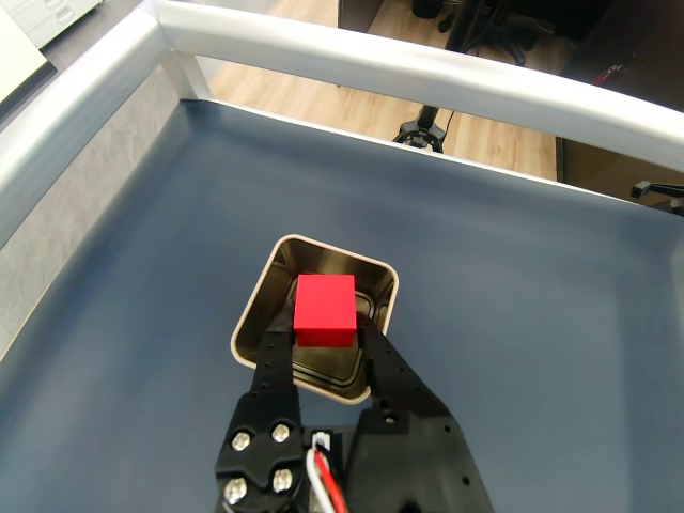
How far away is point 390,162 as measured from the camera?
13.20 inches

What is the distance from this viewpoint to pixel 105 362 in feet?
0.798

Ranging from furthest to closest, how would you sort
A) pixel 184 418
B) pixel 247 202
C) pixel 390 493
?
pixel 247 202 > pixel 184 418 > pixel 390 493

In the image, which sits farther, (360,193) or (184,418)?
(360,193)

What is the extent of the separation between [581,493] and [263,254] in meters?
0.341

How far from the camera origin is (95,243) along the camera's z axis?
0.953 ft

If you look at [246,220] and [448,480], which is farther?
[246,220]

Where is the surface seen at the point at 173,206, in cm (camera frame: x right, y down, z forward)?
(-19.1, -5.9, 31.2)

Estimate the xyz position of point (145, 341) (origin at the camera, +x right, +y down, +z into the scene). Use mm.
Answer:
(-181, 82, 252)

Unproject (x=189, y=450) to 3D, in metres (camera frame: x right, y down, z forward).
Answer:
(-0.121, 0.162, 0.218)

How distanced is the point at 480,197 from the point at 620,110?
0.133 metres

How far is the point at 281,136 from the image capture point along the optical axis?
0.357 meters

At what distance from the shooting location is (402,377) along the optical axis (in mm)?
96

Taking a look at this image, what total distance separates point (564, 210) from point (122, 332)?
0.491 m

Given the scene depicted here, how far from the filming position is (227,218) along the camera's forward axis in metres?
0.306

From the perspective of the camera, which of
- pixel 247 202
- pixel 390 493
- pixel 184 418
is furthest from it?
pixel 247 202

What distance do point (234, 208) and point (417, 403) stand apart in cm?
28.8

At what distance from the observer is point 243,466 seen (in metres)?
0.071

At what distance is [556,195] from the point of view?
12.21 inches

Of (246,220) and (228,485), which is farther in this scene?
(246,220)

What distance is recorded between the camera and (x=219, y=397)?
0.769ft

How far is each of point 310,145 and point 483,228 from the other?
9.30 inches

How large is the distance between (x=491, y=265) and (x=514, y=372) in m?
0.103
